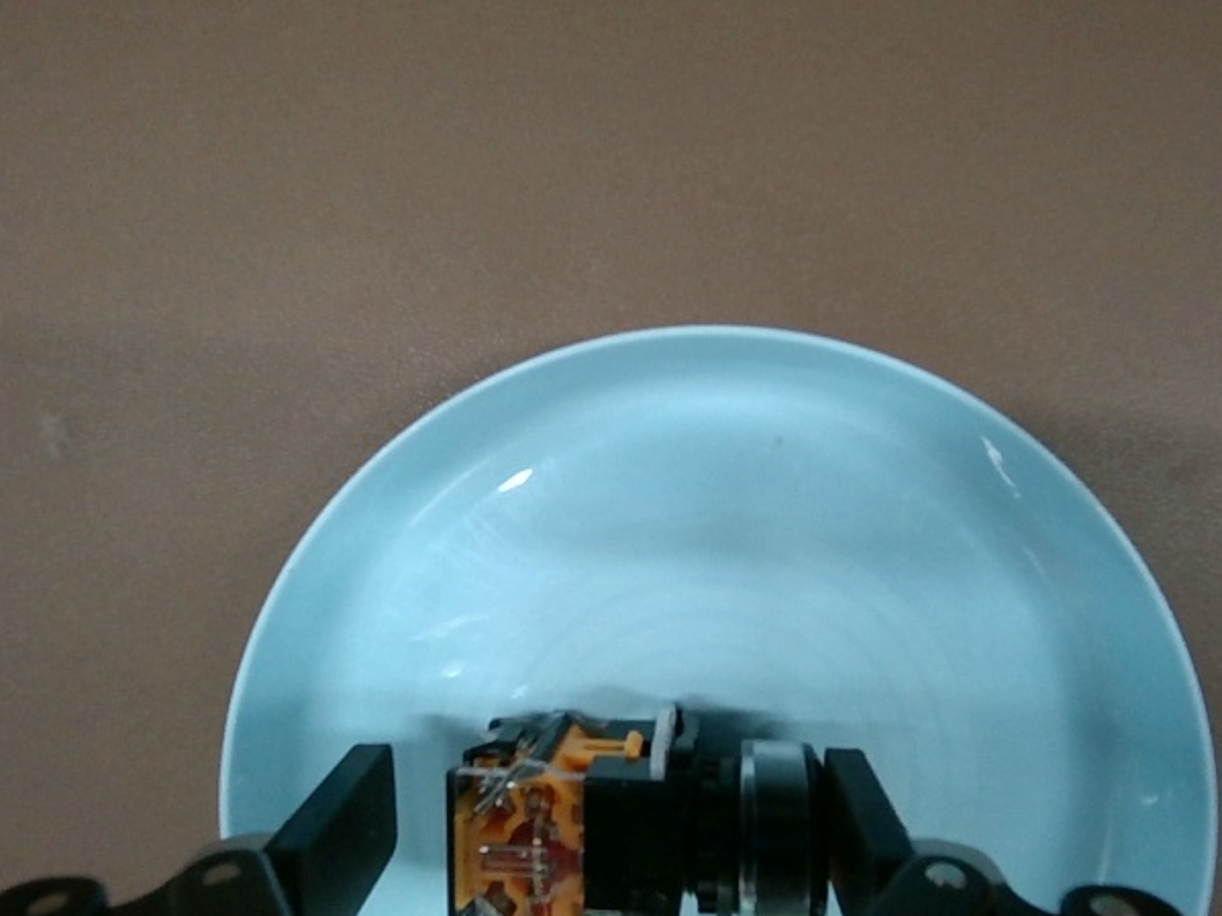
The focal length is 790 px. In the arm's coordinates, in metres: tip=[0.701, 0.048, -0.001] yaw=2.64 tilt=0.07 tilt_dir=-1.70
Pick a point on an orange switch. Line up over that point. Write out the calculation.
Orange switch: at (608, 837)
Where the gripper would land: (607, 797)
Offset right in the picture ≈ 0.003 m
Offset up in the picture ≈ 0.006 m (measured parallel to the ground, though from here the point appears below the landing spot)
Picture right, in the arm's axes = (cos(yaw), sin(yaw)) = (cos(2.64), sin(2.64)) = (-0.877, 0.481)
Picture up, in the arm's axes = (-sin(yaw), cos(yaw)) = (-0.481, -0.877)
Move = offset right * picture right + offset up * picture up = 0.003 * (-0.877, 0.481) + 0.006 * (-0.481, -0.877) = (-0.006, -0.004) m
Goal = tip + move = (0.701, 0.048) + (-0.006, -0.004) = (0.695, 0.044) m
Length of the move = sqrt((-0.006)^2 + (-0.004)^2) = 0.007 m
Lined up to begin with (within 0.02 m)? 0.007 < 0.02, so yes
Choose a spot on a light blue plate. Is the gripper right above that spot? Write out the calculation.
Light blue plate: at (731, 511)
Where the gripper would land: (607, 797)
Offset right in the picture ≈ 0.026 m
Offset up in the picture ≈ 0.060 m
Picture right, in the arm's axes = (cos(yaw), sin(yaw)) = (cos(2.64), sin(2.64)) = (-0.877, 0.481)
Picture up, in the arm's axes = (-sin(yaw), cos(yaw)) = (-0.481, -0.877)
Move = offset right * picture right + offset up * picture up = 0.026 * (-0.877, 0.481) + 0.060 * (-0.481, -0.877) = (-0.052, -0.040) m
Goal = tip + move = (0.701, 0.048) + (-0.052, -0.040) = (0.649, 0.008) m
Length of the move = sqrt((-0.052)^2 + (-0.040)^2) = 0.066 m
Lined up (within 0.02 m)? 0.066 >= 0.02, so no
